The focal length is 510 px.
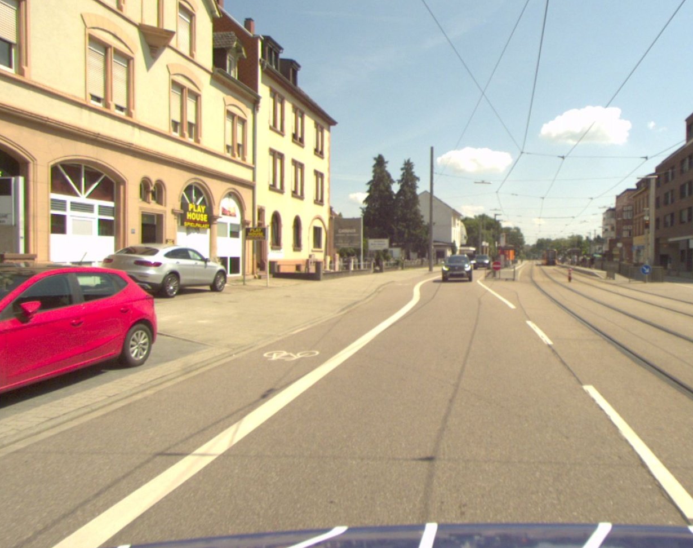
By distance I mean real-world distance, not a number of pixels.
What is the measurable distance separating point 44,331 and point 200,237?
56.1 feet

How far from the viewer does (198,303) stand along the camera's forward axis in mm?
16345

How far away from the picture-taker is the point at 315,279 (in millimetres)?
28389

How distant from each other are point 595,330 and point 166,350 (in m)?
8.46

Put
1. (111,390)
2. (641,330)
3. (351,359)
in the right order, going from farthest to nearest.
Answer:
(641,330) → (351,359) → (111,390)

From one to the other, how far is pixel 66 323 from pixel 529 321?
29.7ft

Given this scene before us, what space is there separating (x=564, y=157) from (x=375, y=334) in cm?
1166

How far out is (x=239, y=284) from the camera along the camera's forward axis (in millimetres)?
23761

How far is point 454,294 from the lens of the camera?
2026 centimetres

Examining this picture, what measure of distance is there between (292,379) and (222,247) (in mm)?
18207

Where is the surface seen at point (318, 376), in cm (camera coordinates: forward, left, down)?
(761, 33, 147)

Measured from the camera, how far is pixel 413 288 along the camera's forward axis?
2547 cm

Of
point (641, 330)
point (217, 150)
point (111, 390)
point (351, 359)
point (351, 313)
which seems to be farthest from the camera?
point (217, 150)

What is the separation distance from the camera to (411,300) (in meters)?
19.0

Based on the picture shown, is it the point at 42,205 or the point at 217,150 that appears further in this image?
the point at 217,150

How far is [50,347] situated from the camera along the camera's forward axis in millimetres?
6374

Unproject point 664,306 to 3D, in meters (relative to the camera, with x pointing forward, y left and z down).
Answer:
(14.53, -9.92, 1.05)

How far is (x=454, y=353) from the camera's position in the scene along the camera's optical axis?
862 cm

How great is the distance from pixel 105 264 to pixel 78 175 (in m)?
3.39

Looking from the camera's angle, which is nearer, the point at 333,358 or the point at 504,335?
the point at 333,358

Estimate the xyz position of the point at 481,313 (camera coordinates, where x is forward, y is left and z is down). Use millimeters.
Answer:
(13544, -3750, 1079)

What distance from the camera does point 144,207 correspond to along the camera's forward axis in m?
19.5
